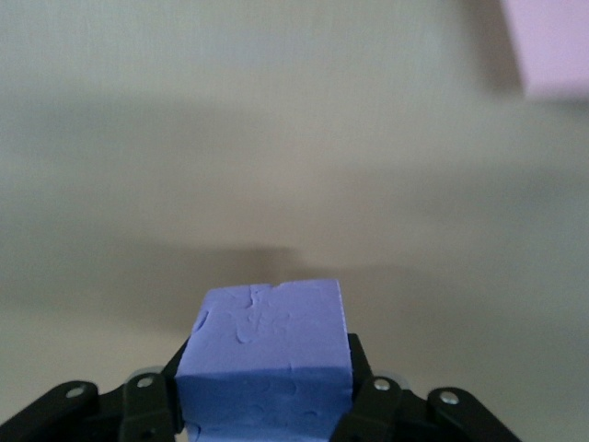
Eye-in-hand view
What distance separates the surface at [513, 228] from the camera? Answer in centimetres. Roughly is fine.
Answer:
about 20 cm
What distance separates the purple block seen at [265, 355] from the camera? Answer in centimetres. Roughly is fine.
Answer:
about 11 cm
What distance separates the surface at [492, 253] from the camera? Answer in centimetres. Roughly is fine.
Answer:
about 21 cm
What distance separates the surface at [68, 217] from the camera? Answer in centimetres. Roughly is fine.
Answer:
about 21 cm
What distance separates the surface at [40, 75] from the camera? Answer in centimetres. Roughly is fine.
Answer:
about 19 cm
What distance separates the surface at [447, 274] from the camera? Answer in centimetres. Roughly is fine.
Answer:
about 22 cm
